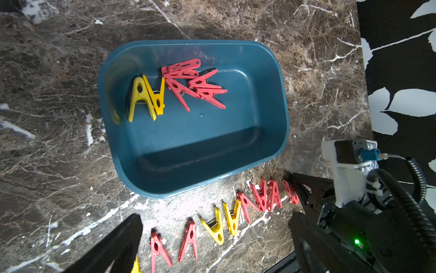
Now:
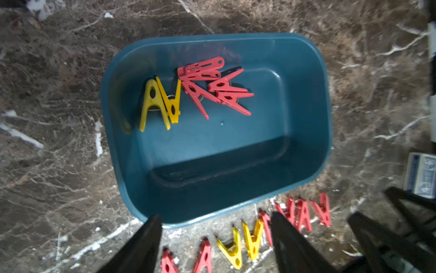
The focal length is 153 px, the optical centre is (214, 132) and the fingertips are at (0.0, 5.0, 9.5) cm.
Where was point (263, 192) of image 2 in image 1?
[237, 167]
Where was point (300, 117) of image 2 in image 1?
[265, 109]
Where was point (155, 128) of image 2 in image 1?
[142, 119]
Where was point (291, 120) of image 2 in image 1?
[259, 112]
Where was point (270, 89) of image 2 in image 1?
[241, 87]
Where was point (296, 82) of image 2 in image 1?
[260, 81]
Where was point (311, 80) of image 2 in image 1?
[272, 80]
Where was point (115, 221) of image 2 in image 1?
[105, 206]
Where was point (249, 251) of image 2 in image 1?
[230, 228]
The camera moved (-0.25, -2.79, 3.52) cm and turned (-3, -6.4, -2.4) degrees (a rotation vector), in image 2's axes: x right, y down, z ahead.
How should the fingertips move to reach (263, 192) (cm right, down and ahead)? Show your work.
In image 1: (237, 167)
Lens distortion: small
Corrected for the turn = (237, 167) rotated by (3, 6.4, 2.4) degrees = (253, 161)
Shift in y = 161 − 192 = -31 px
Pixels from centre = 161 − 132 = 29 px
Depth = (focal length × move down − pixels from centre × move ahead) ÷ shift = (153 × (-2.79) − 29 × 3.52) ÷ (-31) = (-426.87 − 102.08) ÷ (-31) = -528.95 ÷ (-31) = 17.1 cm
Right of the camera ≈ 5.5 cm
Down from the camera ≈ 6.2 cm
From the fingertips = (right, down, depth) − fingertips = (5.5, 6.2, 17.1) − (0.0, 5.0, 9.5) = (5.5, 1.2, 7.6) cm
Is that point where the fingertips would close? no
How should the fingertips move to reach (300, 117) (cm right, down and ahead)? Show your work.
In image 1: (265, 109)
Lens distortion: small, but non-square pixels can throw off triangulation
Depth by eye ≈ 21.9 cm
Right of the camera = (x − centre x) × depth ÷ focal length = (300 − 214) × 21.9 ÷ 153 = 12.3 cm
Down from the camera = (y − centre y) × depth ÷ focal length = (117 − 132) × 21.9 ÷ 153 = -2.1 cm
From the fingertips = (right, down, depth) − fingertips = (12.3, -2.1, 21.9) − (0.0, 5.0, 9.5) = (12.3, -7.1, 12.4) cm
Is that point where the fingertips would close? no
